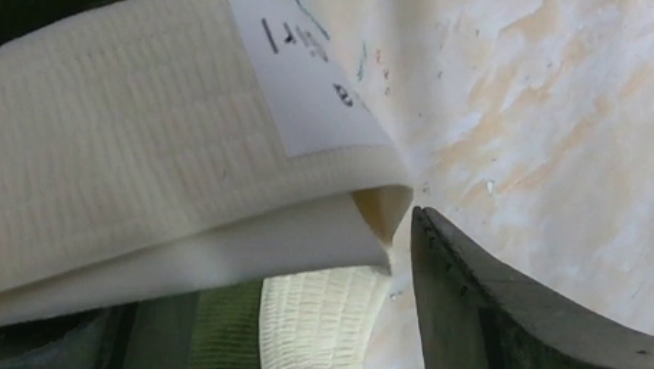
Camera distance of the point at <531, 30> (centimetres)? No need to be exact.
Approximately 20 cm.
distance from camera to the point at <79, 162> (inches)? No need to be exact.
That's 3 in.
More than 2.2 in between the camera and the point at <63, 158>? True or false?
True
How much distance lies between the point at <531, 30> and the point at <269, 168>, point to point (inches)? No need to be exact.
roughly 6 in
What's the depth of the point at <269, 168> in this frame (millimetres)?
It's 87 mm away.
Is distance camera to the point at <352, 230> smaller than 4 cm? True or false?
False
